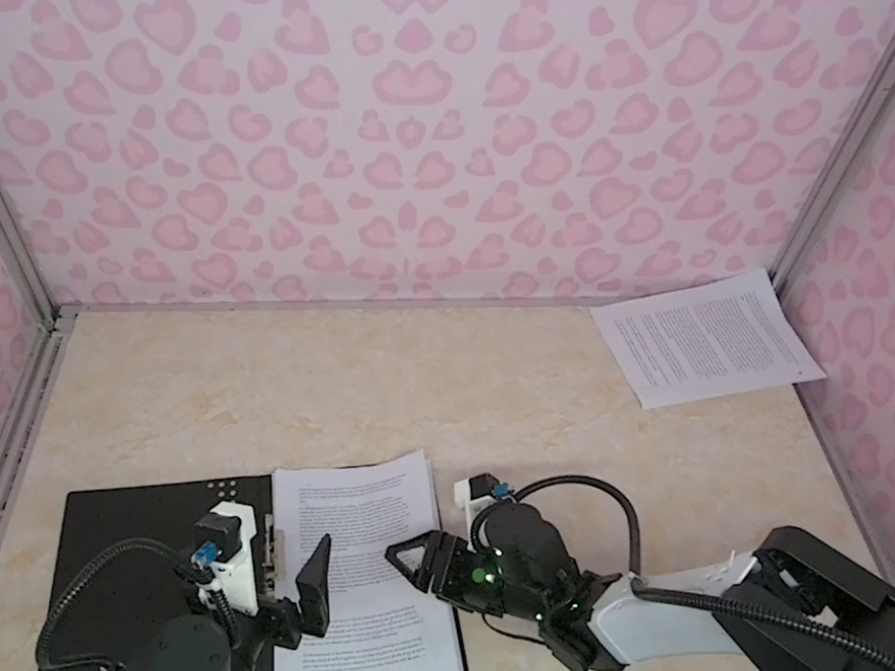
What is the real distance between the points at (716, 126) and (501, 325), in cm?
41.2
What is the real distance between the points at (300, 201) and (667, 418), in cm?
62.2
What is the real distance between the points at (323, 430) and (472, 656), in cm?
37.0
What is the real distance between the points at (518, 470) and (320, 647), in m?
0.356
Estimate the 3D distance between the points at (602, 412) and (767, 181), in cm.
41.1
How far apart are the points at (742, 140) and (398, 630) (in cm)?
80.4
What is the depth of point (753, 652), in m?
0.500
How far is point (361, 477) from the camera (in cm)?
101.5
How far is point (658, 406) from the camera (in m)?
1.110
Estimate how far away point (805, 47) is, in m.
0.944
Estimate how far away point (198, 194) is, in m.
1.107
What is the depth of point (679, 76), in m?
0.981
